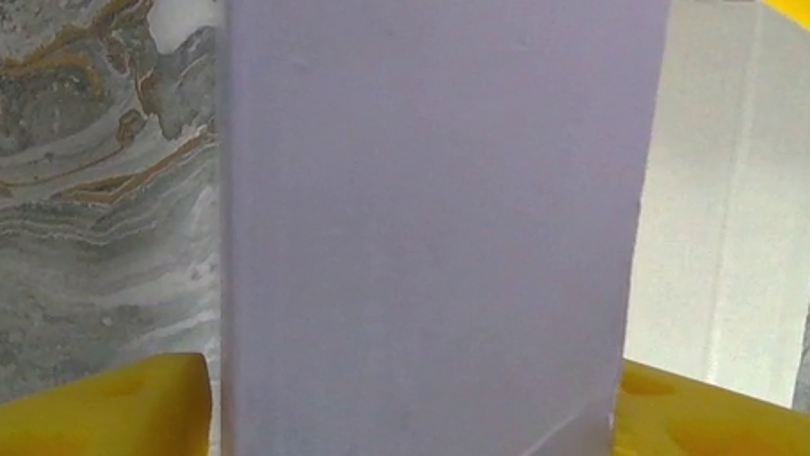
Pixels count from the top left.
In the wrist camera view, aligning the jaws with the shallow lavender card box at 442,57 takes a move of 0.005 m to the right and 0.052 m up.
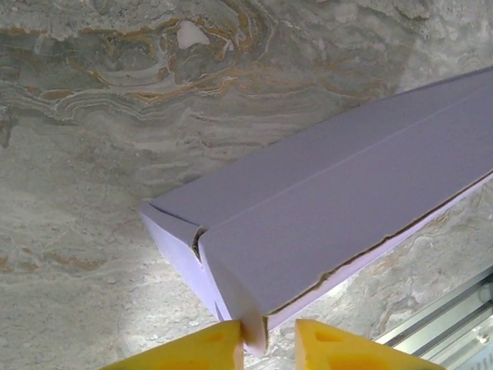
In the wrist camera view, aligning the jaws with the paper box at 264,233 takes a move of 0.001 m to the left and 0.018 m up.
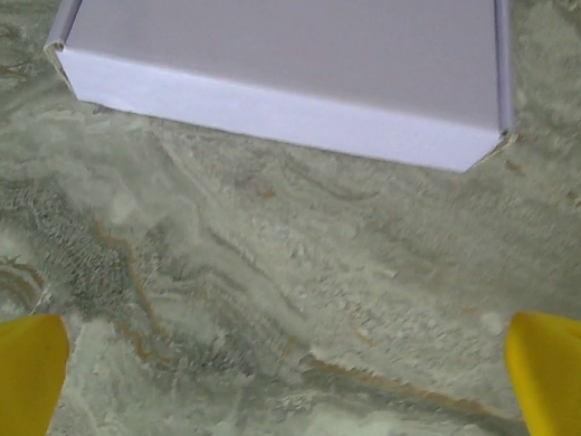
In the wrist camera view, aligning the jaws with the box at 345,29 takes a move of 0.028 m to the right and 0.046 m up.
